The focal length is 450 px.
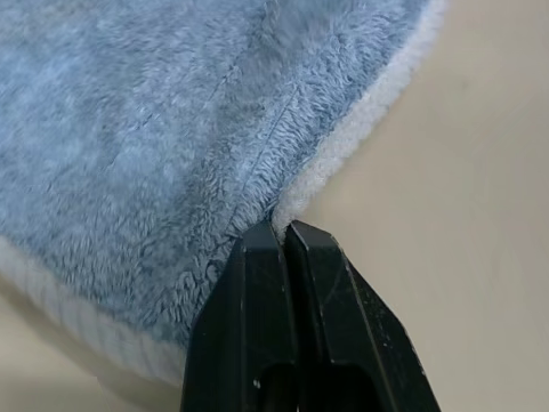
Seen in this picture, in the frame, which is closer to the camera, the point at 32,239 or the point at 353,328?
the point at 353,328

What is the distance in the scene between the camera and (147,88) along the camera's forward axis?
117 mm

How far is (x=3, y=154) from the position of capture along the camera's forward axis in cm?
11.5

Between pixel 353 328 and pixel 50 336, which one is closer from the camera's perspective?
pixel 353 328

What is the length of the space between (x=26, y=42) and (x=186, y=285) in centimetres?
9.4

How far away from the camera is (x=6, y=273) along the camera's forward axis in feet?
0.353

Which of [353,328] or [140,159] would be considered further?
[140,159]

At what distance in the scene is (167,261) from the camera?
3.83 inches

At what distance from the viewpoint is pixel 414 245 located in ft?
0.352

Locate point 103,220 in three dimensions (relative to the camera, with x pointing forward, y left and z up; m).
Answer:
(0.104, 0.041, -0.004)

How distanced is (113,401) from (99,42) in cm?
9.5

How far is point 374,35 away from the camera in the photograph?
0.353ft

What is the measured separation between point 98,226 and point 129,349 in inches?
1.17

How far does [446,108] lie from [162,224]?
7.5 cm

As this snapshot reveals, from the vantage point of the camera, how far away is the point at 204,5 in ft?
0.411

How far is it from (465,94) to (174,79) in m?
0.074

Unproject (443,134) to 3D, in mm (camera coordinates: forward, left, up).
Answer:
(114, -41, 18)

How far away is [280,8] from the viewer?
117 mm

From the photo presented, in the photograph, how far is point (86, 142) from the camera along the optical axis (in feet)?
0.371

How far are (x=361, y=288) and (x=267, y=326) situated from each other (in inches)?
0.69

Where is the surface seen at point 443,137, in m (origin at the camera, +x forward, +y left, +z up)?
(0.113, -0.041, 0.017)
